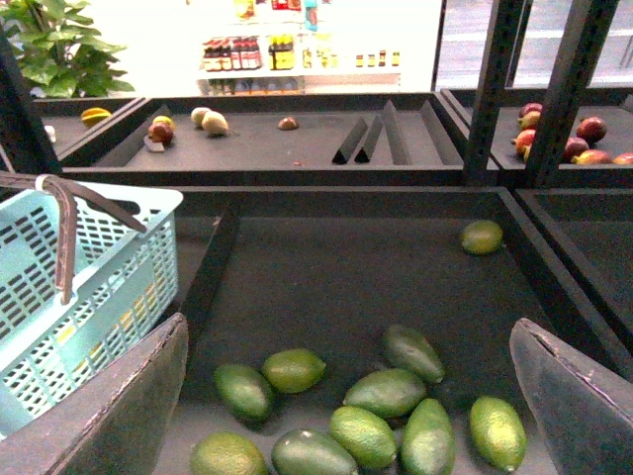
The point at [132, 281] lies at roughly 0.539m from the camera.
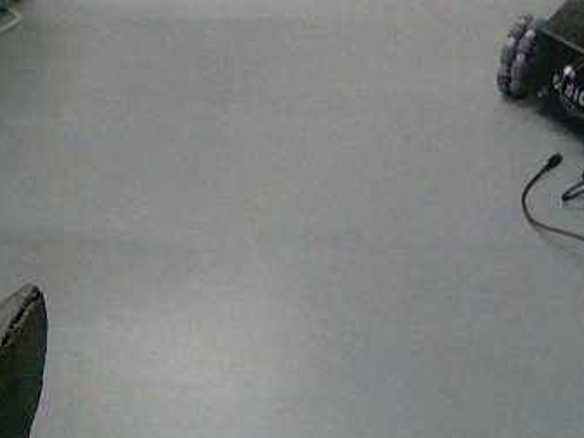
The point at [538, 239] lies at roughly 0.937m from the camera.
